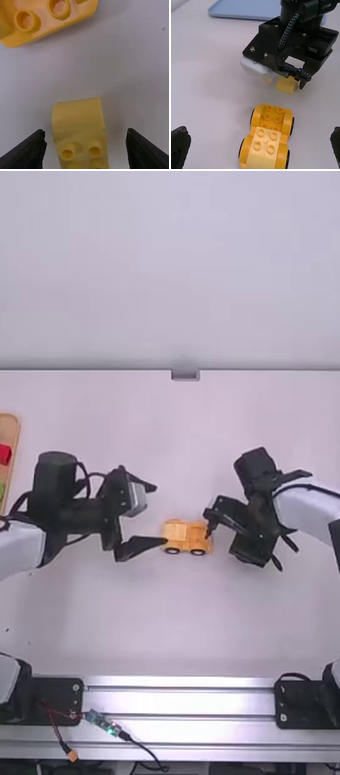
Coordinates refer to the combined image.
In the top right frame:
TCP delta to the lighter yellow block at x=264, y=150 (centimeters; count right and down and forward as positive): (+0.6, +7.3, +4.7)
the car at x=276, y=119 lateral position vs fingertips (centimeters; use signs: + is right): +2.5
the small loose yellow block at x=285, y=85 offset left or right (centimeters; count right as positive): +4.7
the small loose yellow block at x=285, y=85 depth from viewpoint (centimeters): 26.1
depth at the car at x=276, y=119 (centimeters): 21.4
